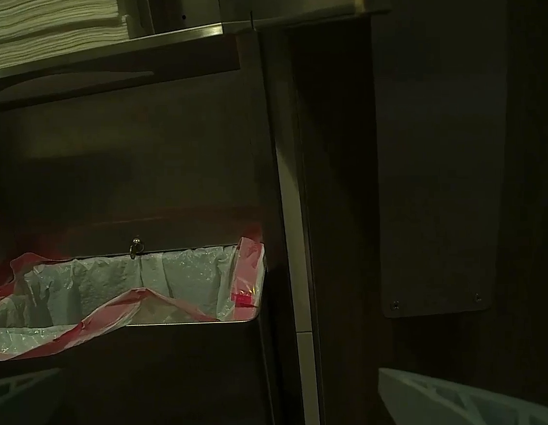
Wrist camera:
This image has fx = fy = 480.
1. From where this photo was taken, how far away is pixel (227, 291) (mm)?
643 millimetres from the camera.
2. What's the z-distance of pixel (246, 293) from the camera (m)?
0.568 metres from the camera.
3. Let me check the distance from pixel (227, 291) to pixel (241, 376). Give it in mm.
About 152 millimetres apart.
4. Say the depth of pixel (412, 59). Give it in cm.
It's roughly 26.0 centimetres from the lens.
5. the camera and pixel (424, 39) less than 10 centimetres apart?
no
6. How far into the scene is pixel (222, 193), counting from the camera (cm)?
62.8 centimetres from the camera.
